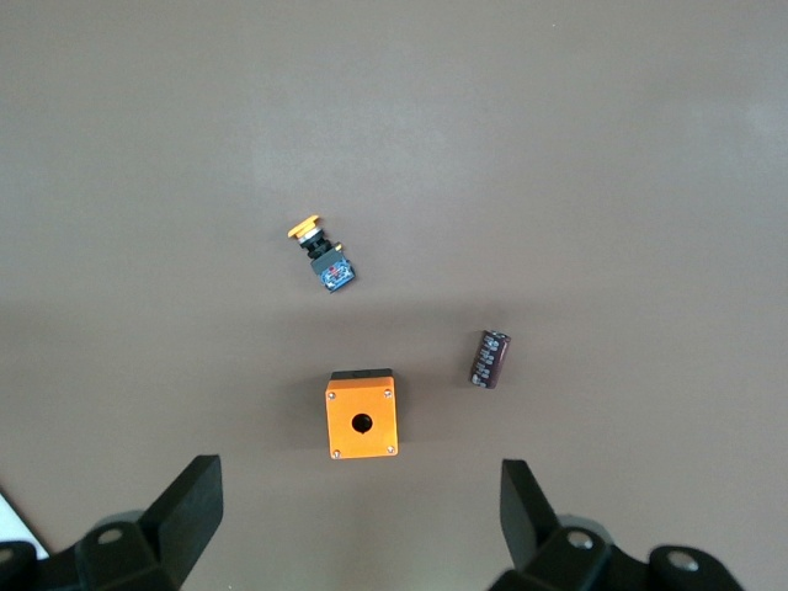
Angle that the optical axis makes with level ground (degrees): 81
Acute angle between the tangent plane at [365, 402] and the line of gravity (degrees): 87
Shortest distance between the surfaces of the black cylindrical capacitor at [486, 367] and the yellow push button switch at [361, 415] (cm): 9
